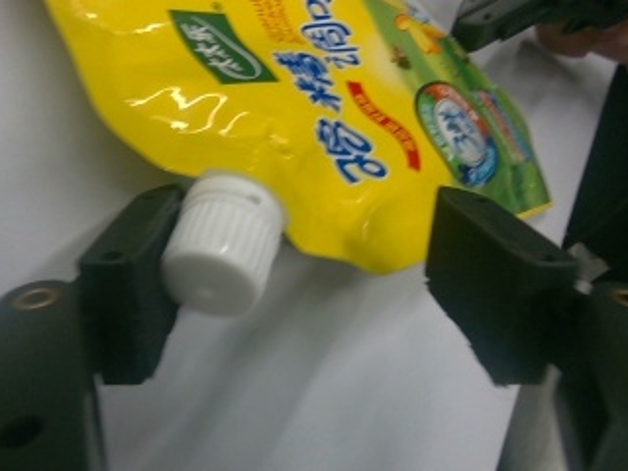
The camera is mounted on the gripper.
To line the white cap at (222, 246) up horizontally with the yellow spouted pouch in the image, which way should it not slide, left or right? Left
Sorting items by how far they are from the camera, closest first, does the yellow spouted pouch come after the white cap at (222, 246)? Yes
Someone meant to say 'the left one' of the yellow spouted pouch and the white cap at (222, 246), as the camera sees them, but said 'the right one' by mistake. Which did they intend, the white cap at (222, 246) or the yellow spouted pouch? The white cap
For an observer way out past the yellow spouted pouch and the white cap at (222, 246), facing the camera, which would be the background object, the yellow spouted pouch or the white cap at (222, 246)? The white cap
